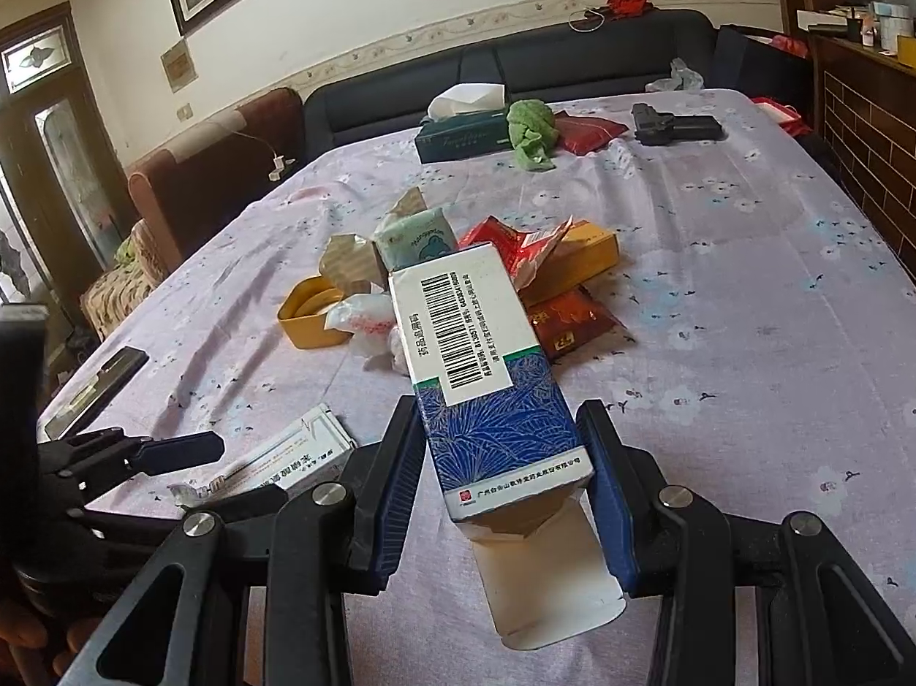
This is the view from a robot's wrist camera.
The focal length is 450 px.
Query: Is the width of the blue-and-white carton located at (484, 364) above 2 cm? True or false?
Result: True.
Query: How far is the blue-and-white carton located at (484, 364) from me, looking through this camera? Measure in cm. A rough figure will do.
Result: 10 cm or so.
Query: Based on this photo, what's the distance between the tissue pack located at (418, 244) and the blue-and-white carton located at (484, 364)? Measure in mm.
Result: Estimated: 222 mm.
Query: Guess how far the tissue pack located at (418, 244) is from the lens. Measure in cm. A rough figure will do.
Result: Roughly 31 cm.
